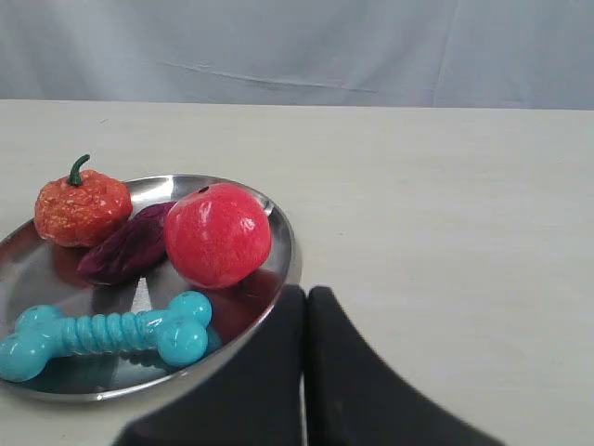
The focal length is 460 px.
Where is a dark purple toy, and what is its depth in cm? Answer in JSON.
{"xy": [125, 245], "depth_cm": 38.0}
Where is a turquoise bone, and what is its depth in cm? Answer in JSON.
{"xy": [105, 333], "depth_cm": 31.5}
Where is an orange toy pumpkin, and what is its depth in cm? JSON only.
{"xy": [82, 207], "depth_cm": 40.0}
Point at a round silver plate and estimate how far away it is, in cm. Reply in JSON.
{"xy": [283, 252], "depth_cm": 40.1}
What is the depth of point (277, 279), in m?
0.375
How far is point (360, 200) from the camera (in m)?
0.466
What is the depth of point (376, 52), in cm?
92.1
